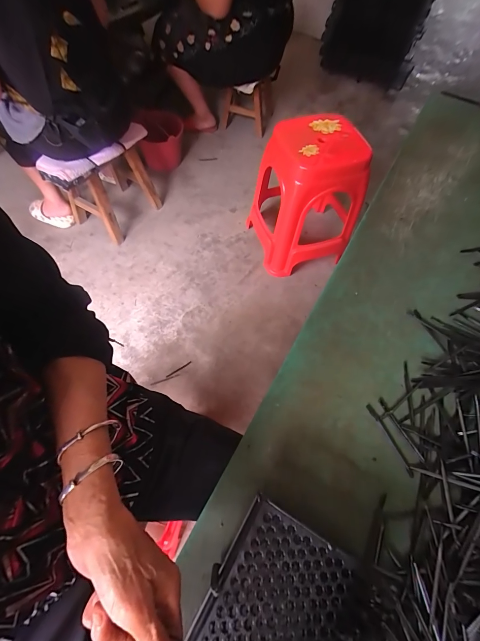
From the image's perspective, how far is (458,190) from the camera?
659 mm

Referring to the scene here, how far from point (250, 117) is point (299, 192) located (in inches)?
37.06

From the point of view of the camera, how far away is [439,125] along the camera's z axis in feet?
2.703

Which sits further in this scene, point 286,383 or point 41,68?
point 41,68

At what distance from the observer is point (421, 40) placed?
68.14 inches

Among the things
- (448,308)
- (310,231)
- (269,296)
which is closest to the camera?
(448,308)

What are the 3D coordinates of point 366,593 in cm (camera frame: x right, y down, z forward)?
(12.0, 25.9, 27.6)

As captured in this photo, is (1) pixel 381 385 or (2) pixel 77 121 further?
(2) pixel 77 121

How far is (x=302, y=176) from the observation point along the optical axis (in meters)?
0.934

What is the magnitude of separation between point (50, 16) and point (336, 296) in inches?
39.96

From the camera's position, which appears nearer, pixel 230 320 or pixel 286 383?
pixel 286 383

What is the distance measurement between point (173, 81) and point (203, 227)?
89.8 cm

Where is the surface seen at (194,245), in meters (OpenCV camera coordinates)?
(-0.210, -0.346, 1.347)

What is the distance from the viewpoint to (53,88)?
82.7 centimetres

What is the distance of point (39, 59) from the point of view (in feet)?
2.555

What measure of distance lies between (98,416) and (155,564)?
133 millimetres

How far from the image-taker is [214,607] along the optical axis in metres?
0.266

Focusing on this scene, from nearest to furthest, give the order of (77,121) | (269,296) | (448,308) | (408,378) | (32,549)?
1. (32,549)
2. (408,378)
3. (448,308)
4. (77,121)
5. (269,296)

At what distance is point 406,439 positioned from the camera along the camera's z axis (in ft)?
1.390

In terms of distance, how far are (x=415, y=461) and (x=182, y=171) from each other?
1.698 meters

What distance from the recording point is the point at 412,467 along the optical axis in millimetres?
408

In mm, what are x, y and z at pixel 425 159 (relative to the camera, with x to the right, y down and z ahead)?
(455, -394, 714)

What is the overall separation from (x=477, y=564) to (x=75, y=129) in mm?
1317
